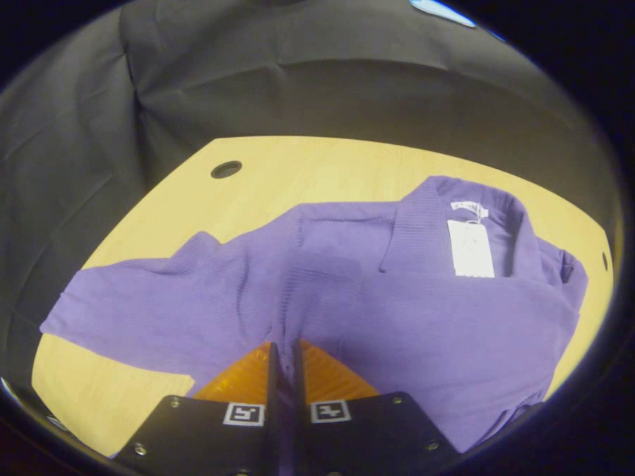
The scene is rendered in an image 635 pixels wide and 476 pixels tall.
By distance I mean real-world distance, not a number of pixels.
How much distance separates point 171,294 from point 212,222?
115 millimetres

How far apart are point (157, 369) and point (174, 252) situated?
0.15 m

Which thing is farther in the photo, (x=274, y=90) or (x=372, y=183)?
(x=274, y=90)

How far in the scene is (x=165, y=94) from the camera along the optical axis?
1.323 ft

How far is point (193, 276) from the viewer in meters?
0.19

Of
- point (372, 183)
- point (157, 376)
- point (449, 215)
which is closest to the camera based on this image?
point (157, 376)

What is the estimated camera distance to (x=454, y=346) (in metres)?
0.13

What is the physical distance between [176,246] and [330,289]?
19.0cm

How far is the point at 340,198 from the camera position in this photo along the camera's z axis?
0.28 metres

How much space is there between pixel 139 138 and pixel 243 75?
486 mm

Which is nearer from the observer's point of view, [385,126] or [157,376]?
[157,376]

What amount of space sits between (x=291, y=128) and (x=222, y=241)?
335 millimetres

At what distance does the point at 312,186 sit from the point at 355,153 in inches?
5.03

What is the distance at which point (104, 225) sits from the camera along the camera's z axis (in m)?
0.57

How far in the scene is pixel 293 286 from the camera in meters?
0.18

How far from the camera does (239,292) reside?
180 mm

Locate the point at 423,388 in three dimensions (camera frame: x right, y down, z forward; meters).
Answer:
(0.082, 0.118, 0.115)

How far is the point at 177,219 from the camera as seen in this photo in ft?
0.87

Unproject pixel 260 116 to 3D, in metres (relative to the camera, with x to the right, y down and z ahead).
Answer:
(-0.114, -0.306, 0.420)

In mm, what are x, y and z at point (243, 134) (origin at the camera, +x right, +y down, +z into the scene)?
(-170, -289, 477)

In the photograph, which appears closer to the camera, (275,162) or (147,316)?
(147,316)

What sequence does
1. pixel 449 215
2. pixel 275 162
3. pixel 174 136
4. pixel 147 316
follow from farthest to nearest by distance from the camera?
pixel 174 136, pixel 275 162, pixel 449 215, pixel 147 316

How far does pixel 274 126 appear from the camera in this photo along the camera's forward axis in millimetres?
435
